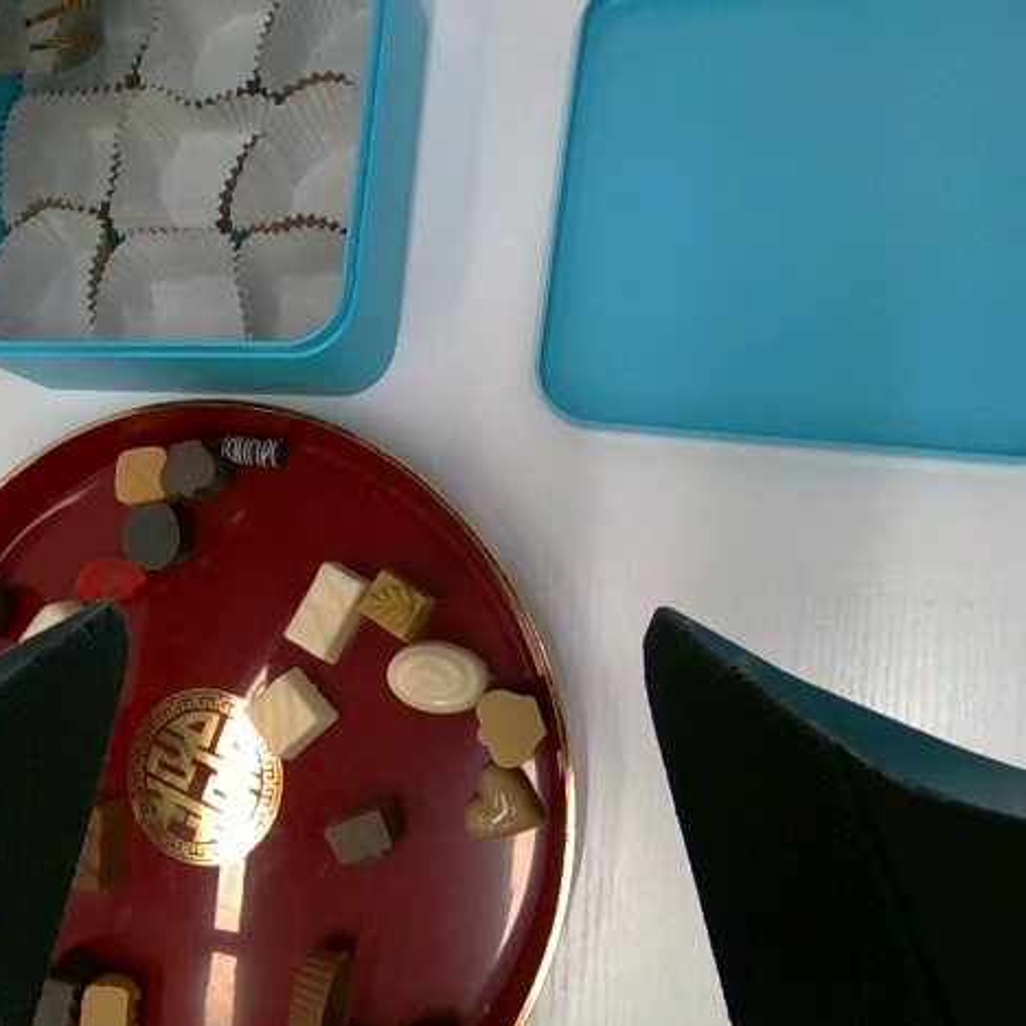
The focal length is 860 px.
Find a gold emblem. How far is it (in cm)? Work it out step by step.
Position in the image: (202, 772)
Opposite edges: (155, 709), (247, 851)
Size in pixels = sqrt((247 - 155)^2 + (851 - 709)^2) = 169 px
True size: about 6.9 cm
Distance from the camera = focal length * true size / size in pixels = 860 * 6.9 / 169 = 35.1 cm
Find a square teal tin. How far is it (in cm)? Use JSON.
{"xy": [347, 351], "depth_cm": 31.6}
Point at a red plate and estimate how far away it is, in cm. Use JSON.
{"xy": [450, 921], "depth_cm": 31.3}
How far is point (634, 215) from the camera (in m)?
0.333
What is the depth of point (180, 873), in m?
0.344
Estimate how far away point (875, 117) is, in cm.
31.3
